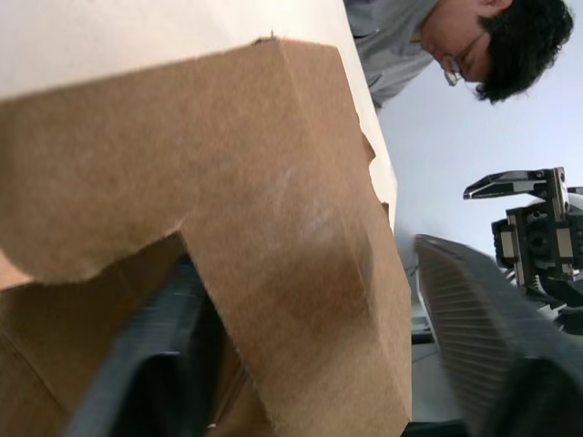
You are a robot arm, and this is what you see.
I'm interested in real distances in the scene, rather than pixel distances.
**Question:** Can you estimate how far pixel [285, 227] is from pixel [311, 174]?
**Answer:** 1 cm

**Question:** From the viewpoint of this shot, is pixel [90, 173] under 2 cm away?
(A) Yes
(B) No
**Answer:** B

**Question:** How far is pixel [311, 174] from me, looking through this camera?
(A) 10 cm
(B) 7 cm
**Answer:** B

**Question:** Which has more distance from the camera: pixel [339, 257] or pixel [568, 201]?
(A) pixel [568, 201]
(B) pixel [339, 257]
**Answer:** A

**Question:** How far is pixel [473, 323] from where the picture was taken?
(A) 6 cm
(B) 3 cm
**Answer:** A

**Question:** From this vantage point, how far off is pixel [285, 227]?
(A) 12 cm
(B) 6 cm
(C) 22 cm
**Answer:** B

